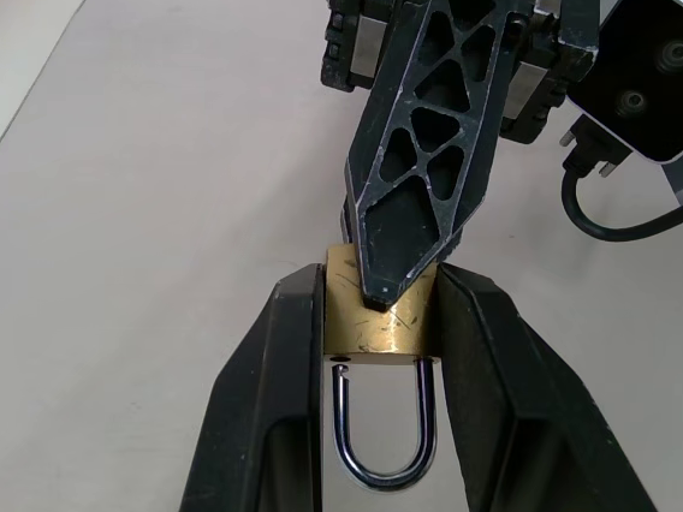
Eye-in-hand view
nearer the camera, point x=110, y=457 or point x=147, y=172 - Point x=110, y=457
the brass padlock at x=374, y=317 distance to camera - 9 centimeters
